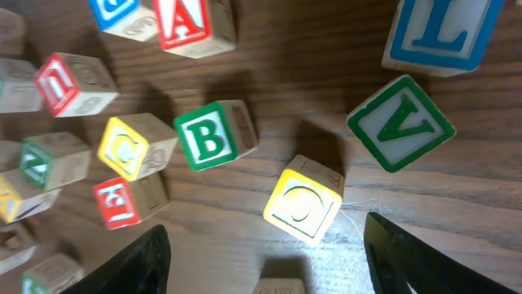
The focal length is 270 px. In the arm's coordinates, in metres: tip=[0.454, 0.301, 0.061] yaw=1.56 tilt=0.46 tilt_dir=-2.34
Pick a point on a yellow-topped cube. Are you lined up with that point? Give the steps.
Yellow-topped cube: pixel (303, 202)
Spot straight below the gripper: (282, 210)
Error right in the image ≈ 0.011 m
Error up in the image ≈ 0.005 m
Image right, in the arm's axes = (cos(yaw), sin(yaw)) = (cos(1.56), sin(1.56)) = (0.011, 1.000)
Image up, in the arm's axes = (-sin(yaw), cos(yaw)) = (-1.000, 0.011)
Move = error right · image right + error up · image up = 0.011 · (0.011, 1.000) + 0.005 · (-1.000, 0.011) = (-0.005, 0.011) m
Goal = tip + move = (0.454, 0.301) + (-0.005, 0.011) = (0.449, 0.312) m
Distance to move = √((-0.005)² + 0.011²) = 0.012 m
Lined up (within 0.02 m)? 0.012 < 0.02, so yes
